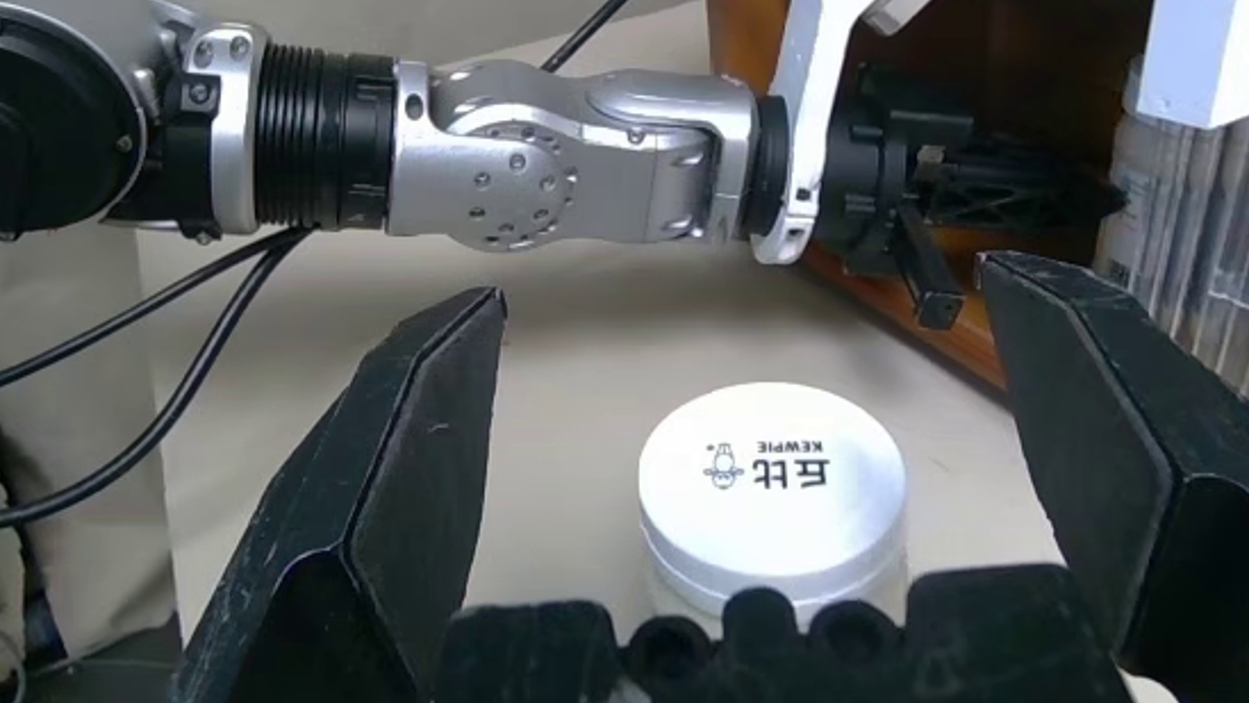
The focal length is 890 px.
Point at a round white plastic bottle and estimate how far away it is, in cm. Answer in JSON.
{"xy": [772, 485], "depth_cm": 17.0}
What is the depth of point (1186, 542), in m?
0.07
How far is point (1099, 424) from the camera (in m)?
0.08
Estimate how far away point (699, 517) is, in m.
0.17
